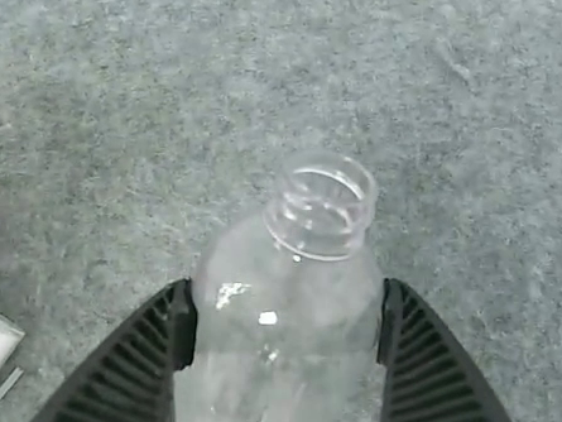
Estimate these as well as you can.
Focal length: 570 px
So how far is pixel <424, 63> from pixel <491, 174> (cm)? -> Approximately 6.7 cm.
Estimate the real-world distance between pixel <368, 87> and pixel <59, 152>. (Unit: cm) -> I get 15.2 cm.
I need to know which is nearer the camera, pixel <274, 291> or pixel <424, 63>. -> It's pixel <274, 291>.
